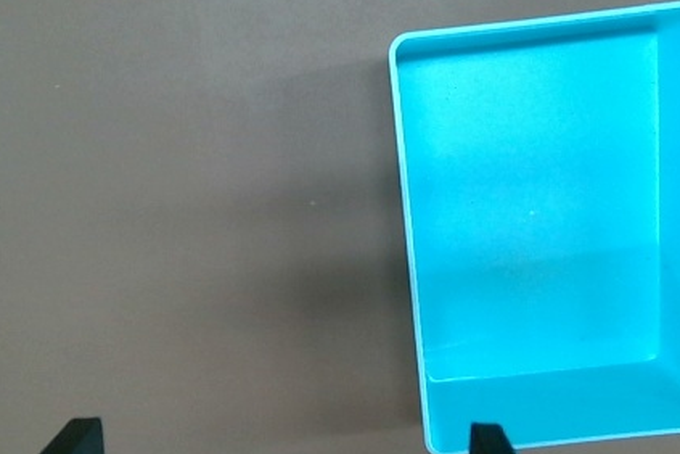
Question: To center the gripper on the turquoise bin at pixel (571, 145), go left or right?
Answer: Right.

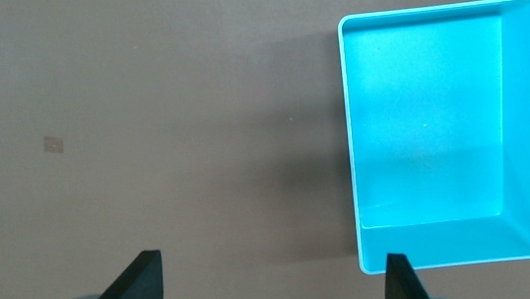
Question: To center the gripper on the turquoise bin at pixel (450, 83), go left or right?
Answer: Right.

